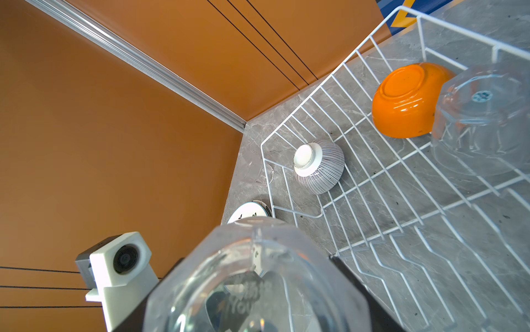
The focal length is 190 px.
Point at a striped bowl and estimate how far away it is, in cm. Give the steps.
Location: (318, 166)
Edges: (296, 174), (344, 157)
Size in pixels = √((344 - 296)² + (174 - 157)²) = 51 px
True size ≈ 9.5 cm
Depth = focal length × true size / size in pixels = 190 × 9.5 / 51 = 35.4 cm
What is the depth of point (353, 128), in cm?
38.4
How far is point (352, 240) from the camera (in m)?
0.322
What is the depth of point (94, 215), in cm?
53.1
